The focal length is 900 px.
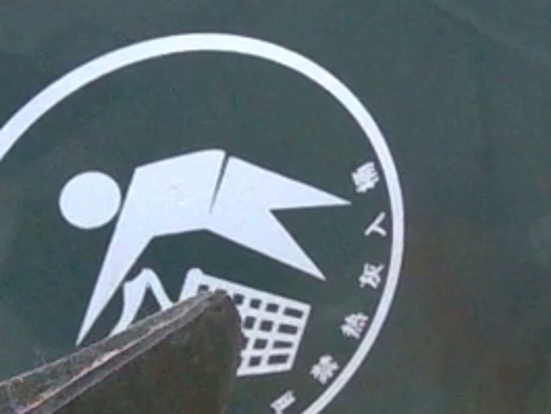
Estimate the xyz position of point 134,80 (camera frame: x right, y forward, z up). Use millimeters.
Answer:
(-33, 244, 32)

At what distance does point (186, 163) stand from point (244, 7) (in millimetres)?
45

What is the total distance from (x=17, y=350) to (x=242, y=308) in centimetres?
5.9

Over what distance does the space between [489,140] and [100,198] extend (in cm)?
13.1

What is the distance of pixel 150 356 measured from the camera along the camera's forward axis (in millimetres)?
127

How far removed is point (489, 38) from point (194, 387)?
195 millimetres

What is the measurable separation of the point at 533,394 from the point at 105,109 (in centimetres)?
20.4

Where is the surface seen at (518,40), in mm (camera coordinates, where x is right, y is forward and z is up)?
(83, 304, 58)

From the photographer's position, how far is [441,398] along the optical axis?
1.060 feet

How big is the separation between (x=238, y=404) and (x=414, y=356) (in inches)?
2.56

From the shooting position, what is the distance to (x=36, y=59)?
233mm

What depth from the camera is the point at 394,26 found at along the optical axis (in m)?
0.28

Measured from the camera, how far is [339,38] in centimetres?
26.9

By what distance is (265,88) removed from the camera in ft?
0.86

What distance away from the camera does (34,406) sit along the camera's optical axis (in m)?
0.11

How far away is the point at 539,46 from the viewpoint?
30.9cm

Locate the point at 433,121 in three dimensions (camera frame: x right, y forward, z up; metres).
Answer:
(0.051, 0.292, 0.028)

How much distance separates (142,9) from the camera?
242 mm
